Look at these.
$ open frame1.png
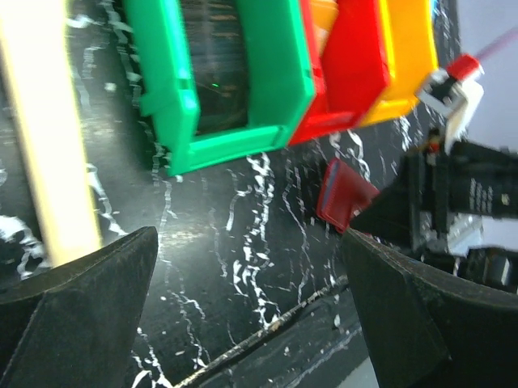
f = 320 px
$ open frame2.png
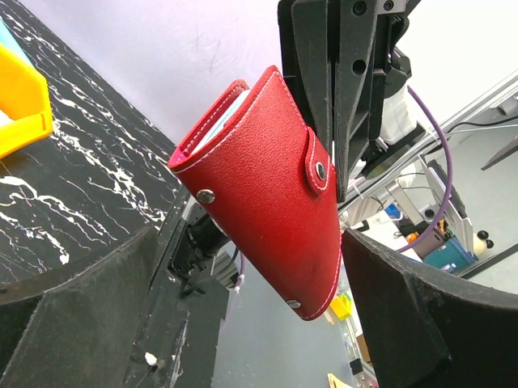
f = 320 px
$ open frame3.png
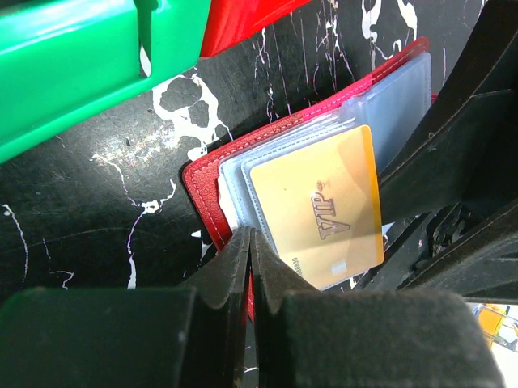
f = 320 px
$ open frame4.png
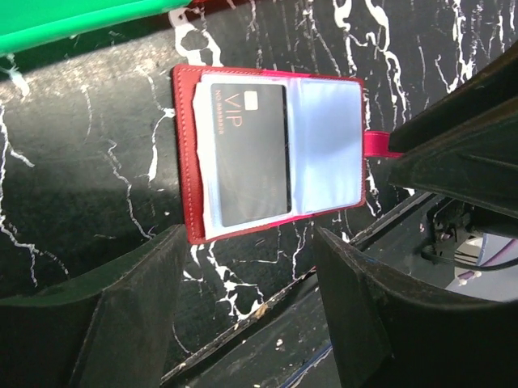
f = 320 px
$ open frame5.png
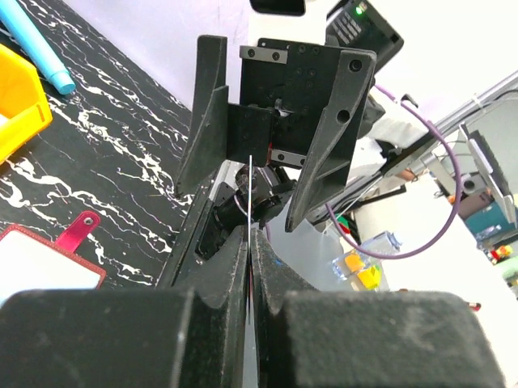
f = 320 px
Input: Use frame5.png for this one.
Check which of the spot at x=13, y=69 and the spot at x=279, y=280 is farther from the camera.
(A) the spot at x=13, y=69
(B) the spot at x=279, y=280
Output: A
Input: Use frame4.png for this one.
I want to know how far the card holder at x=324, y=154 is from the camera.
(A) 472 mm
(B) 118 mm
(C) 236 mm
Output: C
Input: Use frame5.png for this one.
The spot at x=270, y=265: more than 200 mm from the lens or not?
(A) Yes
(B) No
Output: B
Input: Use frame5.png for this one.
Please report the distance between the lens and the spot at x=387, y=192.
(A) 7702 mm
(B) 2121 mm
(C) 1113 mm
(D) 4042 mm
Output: B
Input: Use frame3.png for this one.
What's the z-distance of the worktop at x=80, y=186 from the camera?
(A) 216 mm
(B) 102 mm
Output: B
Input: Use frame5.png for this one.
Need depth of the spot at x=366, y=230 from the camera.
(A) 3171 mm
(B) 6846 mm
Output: A
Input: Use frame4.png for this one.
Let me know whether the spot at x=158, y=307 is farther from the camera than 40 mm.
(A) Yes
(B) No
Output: A
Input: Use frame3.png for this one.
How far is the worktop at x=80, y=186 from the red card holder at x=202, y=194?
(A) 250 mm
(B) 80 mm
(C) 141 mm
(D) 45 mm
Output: D
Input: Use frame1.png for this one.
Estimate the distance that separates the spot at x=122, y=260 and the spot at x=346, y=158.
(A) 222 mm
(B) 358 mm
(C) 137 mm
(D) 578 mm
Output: B
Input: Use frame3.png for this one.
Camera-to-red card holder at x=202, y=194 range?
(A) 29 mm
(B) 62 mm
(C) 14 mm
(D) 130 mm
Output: D
